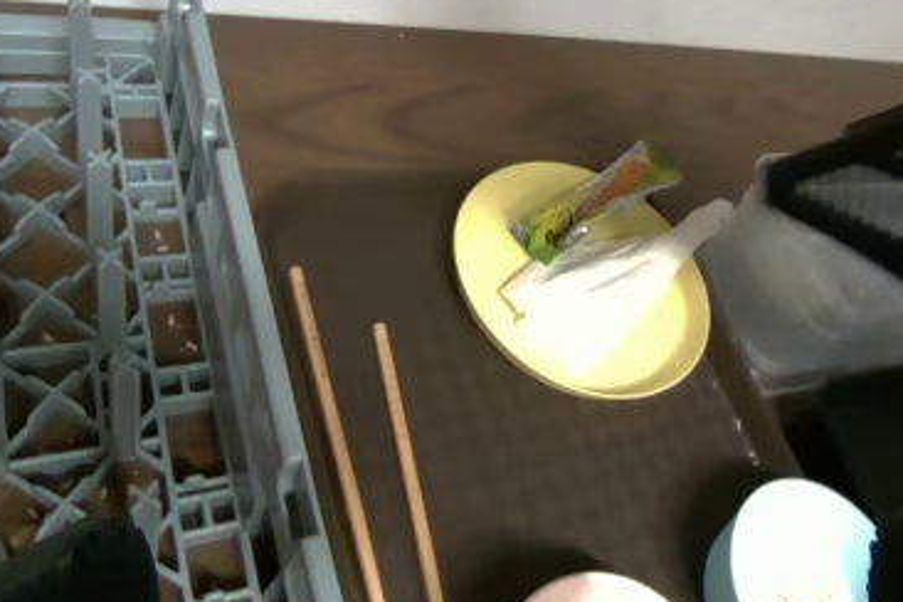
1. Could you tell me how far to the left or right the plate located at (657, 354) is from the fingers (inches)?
right 4.0
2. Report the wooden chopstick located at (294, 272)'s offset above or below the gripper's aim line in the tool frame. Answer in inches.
down 5.2
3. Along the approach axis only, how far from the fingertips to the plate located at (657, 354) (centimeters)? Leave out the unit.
38.3
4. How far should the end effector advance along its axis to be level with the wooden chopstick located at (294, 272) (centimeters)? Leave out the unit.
34.3
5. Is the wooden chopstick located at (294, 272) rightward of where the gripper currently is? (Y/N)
N.
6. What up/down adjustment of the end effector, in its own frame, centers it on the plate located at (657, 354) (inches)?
down 8.3
